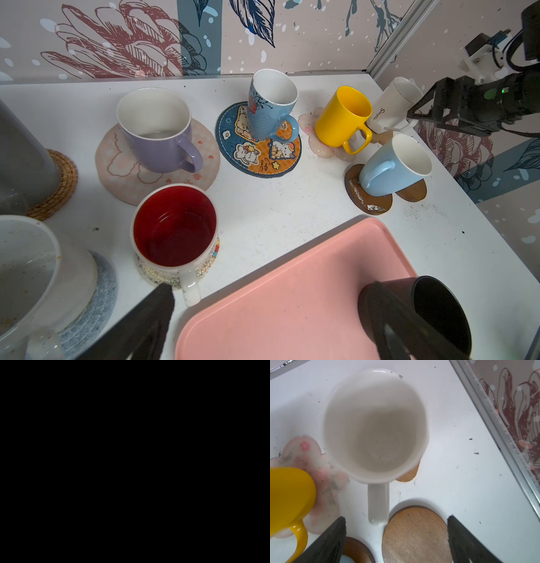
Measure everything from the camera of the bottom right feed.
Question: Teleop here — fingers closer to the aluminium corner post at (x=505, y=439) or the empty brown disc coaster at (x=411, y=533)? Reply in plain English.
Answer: The empty brown disc coaster, it's closer.

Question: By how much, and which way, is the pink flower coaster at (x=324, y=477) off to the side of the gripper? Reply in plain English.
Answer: 12.2 cm to the left, more or less.

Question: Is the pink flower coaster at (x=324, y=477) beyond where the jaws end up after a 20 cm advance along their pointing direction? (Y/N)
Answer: N

